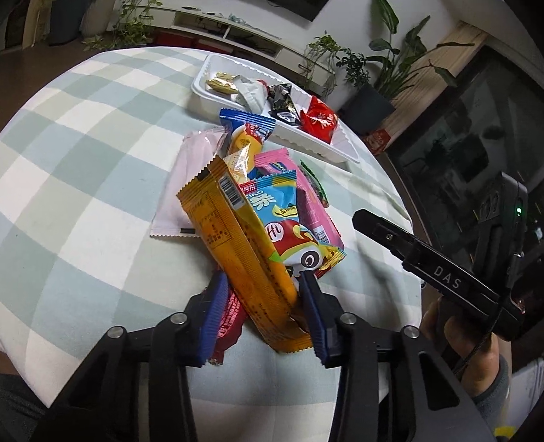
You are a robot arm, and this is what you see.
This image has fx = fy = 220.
Measured from the camera, the long orange foil snack packet near (237,256) is 0.115m away.
The long orange foil snack packet near (237,256) and point (365,215) are 0.110m apart.
Point (249,103) lies at a distance from point (216,195) of about 0.163m.
From point (423,171) to point (198,237) it is 2.916m.
